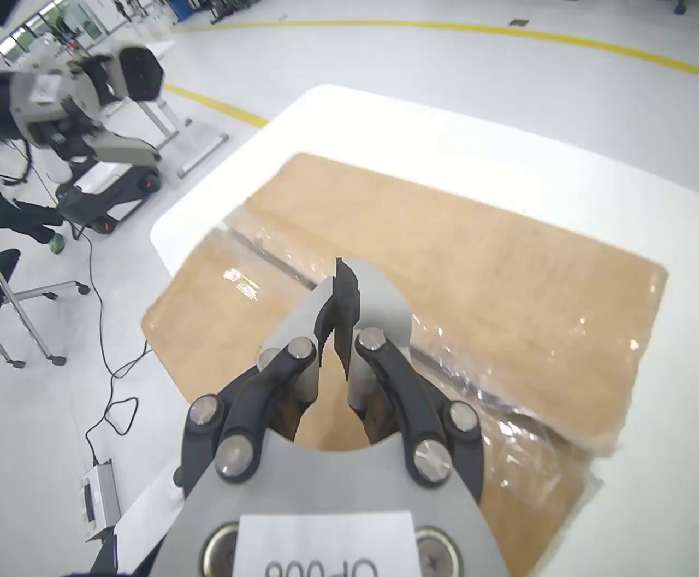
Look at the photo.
Compute the depth of pixel (460, 21) in camera coordinates. Roughly is fine. Reply in plain English.
Answer: Pixel (460, 21) sits 175 centimeters from the camera.
Pixel (543, 113) to the cart at (109, 195), how far? Roughly is fine. Reply in plain English.
Answer: A straight line from pixel (543, 113) to the cart at (109, 195) would be 254 centimeters long.
How far apart, point to point, are pixel (460, 21) and the box at (464, 246)? Roughly is fine. Reply in plain English.
Answer: As the crow flies, pixel (460, 21) to the box at (464, 246) is 260 centimeters.
Who is nearer to the camera, the cart at (109, 195) or the box at (464, 246)? Reply in plain English.
Answer: When the cart at (109, 195) and the box at (464, 246) are compared by distance to the camera, the closer is the box.
the depth at pixel (231, 357)? Roughly is fine. Reply in plain English.
Answer: From the lens, pixel (231, 357) is about 19 centimeters away.
What's the range from the camera to pixel (366, 409)? Roughly is fine. Reply in plain English.
Answer: Pixel (366, 409) has a depth from the camera of 9 centimeters.
